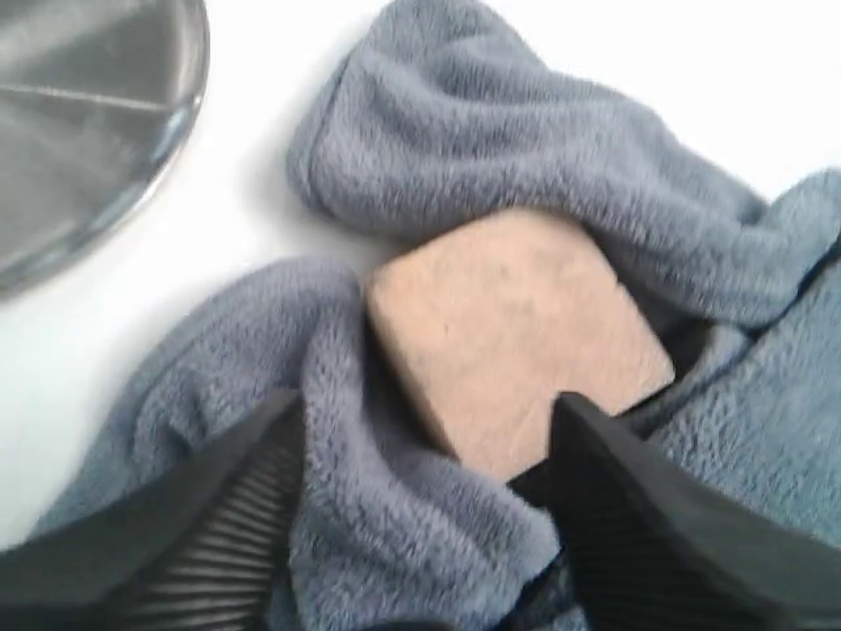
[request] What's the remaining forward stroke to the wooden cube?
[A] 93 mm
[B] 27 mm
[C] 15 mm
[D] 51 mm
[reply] A
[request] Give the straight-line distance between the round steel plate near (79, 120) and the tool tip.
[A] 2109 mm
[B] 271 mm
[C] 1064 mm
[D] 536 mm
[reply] B
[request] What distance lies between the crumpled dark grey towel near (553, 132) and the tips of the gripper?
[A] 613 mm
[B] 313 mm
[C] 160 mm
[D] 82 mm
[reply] C
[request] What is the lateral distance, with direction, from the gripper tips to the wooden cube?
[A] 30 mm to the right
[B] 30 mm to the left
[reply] A
